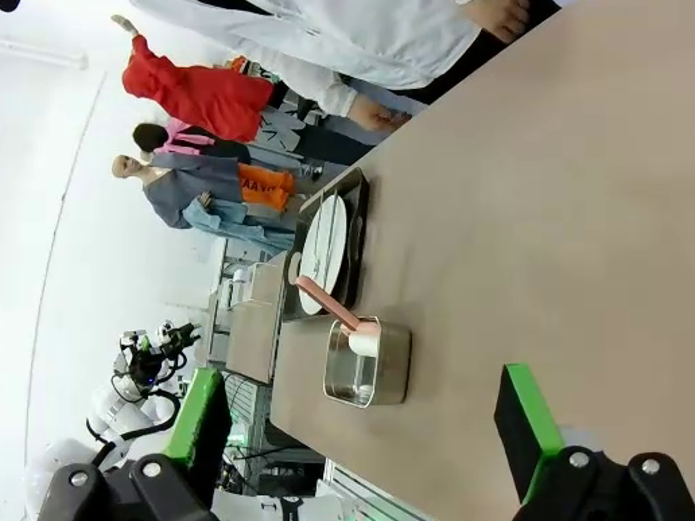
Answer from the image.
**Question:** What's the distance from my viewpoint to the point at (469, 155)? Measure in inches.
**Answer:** 24.5 in

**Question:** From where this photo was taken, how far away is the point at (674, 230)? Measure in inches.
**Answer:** 12.8 in

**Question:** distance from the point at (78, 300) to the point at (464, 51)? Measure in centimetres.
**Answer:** 458.5 cm

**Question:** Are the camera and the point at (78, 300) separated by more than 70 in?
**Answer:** yes

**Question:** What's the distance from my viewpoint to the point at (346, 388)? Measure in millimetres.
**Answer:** 779 mm

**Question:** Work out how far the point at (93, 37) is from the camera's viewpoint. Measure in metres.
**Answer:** 4.153 m

